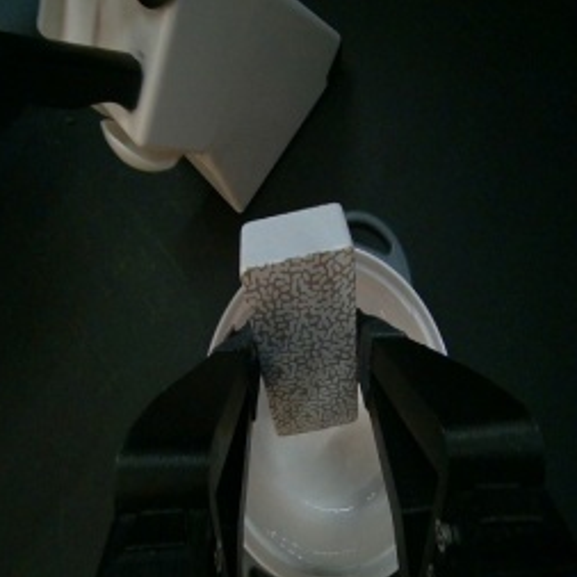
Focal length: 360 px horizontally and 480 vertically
> I wonder if point (39, 245) is further away from the camera than the white round bowl at (338, 489).
yep
> At what distance from the camera does point (555, 407) appear? Reply in plain English.
From the viewpoint of this photo, point (555, 407) is 17.6 cm away.
> Which lies at a shorter distance from the camera: point (188, 236) or point (306, 548)? Reply in plain English.
Between point (306, 548) and point (188, 236), the nearer to the camera turns out to be point (306, 548).
> how far point (188, 236) from the white round bowl at (338, 489)
Reply in plain English.
The white round bowl at (338, 489) lies at a distance from point (188, 236) of about 14.5 cm.
> Where along the depth axis is point (158, 514), counting from the camera? Reply in plain English.
Point (158, 514) sits 7.1 cm from the camera.
> Now find how far point (39, 245) is from point (306, 548). Reply in plain English.
The distance from point (306, 548) to point (39, 245) is 23.5 cm.
